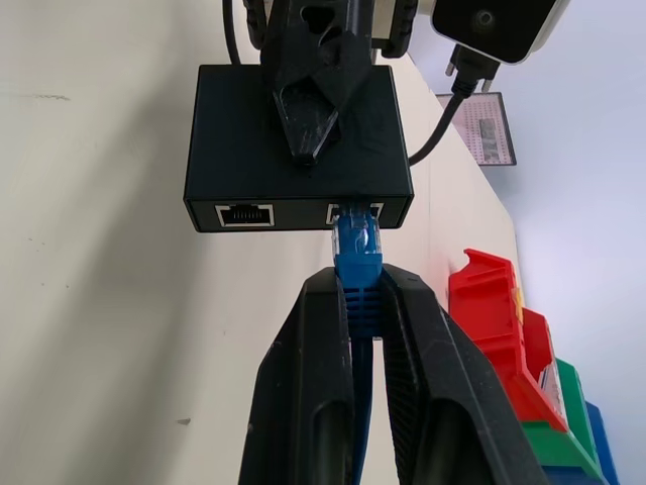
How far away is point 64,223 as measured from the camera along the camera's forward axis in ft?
0.54

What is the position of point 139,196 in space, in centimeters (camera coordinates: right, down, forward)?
(-8.7, -2.2, 19.5)

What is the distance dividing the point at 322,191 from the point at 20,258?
0.12m

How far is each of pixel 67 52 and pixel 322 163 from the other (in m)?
0.17

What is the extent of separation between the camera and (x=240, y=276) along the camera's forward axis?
22.9 cm

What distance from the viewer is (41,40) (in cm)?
18.0

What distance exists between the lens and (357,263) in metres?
0.10

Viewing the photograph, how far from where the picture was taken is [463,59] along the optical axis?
16.2 cm

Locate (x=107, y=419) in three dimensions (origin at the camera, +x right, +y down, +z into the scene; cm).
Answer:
(-8.2, 6.9, 15.3)

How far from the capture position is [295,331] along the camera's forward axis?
7.3 centimetres

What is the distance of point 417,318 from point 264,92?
7.3cm

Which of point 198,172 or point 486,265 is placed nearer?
point 198,172

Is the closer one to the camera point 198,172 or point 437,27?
point 198,172

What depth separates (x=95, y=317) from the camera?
0.16 m

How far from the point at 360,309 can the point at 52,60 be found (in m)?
0.19

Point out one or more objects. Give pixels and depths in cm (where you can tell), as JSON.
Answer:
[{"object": "blue Ethernet cable", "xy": [356, 253]}, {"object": "box", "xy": [233, 143], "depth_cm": 10.4}]

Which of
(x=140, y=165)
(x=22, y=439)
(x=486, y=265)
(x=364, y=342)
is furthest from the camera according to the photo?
(x=486, y=265)

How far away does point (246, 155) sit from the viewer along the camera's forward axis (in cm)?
10.3
